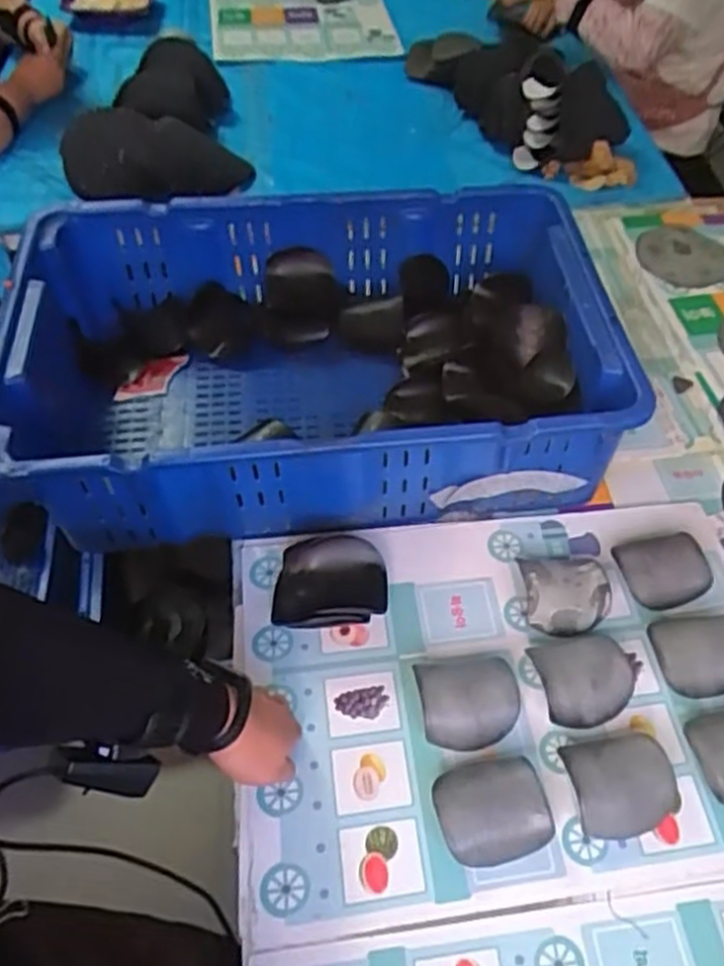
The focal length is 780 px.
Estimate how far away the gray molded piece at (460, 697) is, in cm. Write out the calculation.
Edges: (420, 701), (520, 701)
Real span ≈ 9.3 cm
Span in the image = 520 − 420 = 100 px
Depth = focal length × real span / span in the image = 780 × 9.3 / 100 = 72.5 cm
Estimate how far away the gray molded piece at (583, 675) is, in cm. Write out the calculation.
Edges: (532, 663), (638, 664)
Real span ≈ 10.2 cm
Span in the image = √((638 − 532)² + (664 − 663)²) = 106 px
Depth = focal length × real span / span in the image = 780 × 10.2 / 106 = 75.1 cm
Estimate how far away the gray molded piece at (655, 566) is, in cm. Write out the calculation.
Edges: (648, 536), (682, 605)
Real span ≈ 8.2 cm
Span in the image = √((682 − 648)² + (605 − 536)²) = 77 px
Depth = focal length × real span / span in the image = 780 × 8.2 / 77 = 83.1 cm
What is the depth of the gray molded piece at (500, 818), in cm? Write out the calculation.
Edges: (440, 828), (545, 793)
Real span ≈ 9.5 cm
Span in the image = √((545 − 440)² + (828 − 793)²) = 111 px
Depth = focal length × real span / span in the image = 780 × 9.5 / 111 = 66.8 cm
